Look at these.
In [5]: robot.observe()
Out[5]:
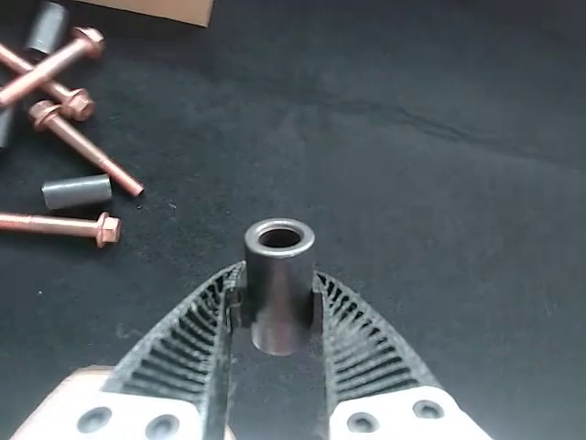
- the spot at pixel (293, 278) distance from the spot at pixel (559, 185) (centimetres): 41
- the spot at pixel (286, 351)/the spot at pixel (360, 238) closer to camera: spot at pixel (286, 351)
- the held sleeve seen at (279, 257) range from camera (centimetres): 11
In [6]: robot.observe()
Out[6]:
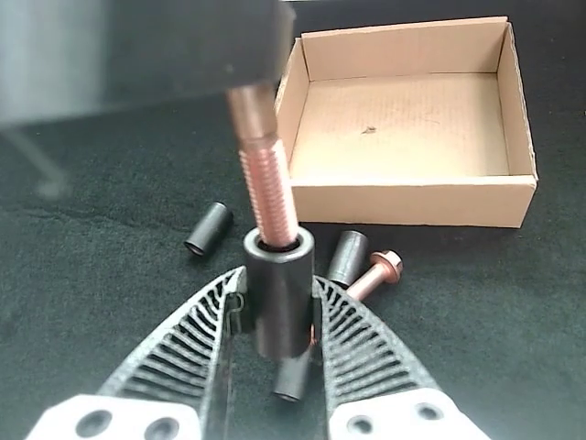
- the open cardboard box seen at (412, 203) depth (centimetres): 26
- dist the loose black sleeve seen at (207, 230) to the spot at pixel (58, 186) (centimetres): 18
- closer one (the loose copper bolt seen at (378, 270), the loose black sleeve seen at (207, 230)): loose copper bolt
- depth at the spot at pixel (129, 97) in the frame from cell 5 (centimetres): 29
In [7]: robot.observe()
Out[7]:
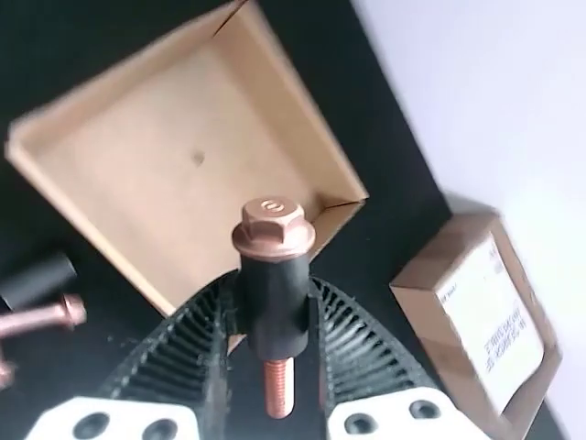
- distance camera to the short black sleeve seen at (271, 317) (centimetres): 12
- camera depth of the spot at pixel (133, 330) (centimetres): 27
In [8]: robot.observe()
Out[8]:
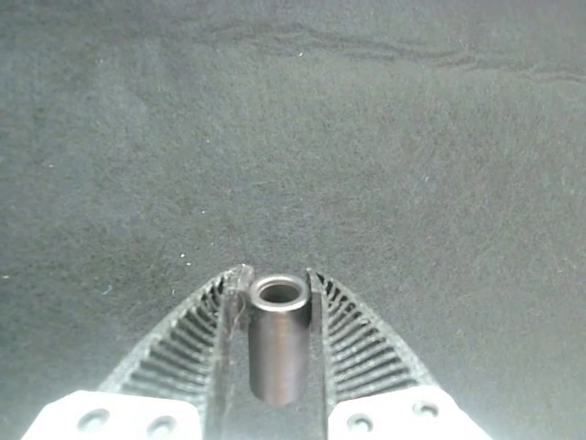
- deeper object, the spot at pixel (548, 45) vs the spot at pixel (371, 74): spot at pixel (548, 45)
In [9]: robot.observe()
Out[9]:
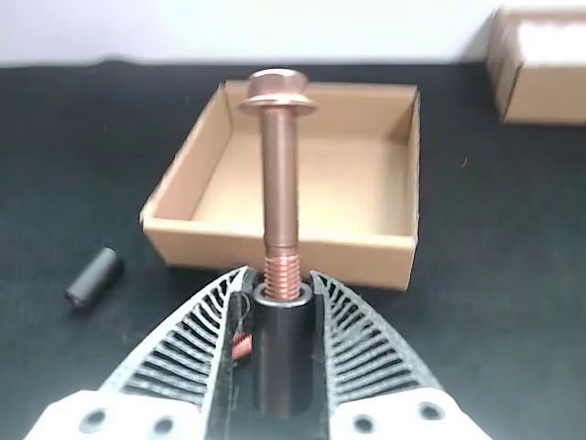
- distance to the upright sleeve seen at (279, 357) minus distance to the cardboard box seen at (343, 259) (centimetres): -13
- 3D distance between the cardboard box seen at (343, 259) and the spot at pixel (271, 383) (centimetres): 13
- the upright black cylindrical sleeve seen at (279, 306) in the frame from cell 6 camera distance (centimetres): 12
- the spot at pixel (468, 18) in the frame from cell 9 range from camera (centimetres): 42
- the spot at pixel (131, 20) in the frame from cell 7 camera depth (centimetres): 29
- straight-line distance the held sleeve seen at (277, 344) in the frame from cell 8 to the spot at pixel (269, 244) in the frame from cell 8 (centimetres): 9
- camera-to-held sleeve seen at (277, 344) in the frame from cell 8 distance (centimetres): 12
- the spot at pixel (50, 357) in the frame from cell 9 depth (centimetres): 26
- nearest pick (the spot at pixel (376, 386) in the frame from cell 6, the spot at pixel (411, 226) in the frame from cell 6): spot at pixel (376, 386) in the frame from cell 6
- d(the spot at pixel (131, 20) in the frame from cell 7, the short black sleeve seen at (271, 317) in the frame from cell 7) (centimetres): 26
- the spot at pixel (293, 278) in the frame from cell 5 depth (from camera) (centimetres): 12
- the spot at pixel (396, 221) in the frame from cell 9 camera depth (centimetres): 30
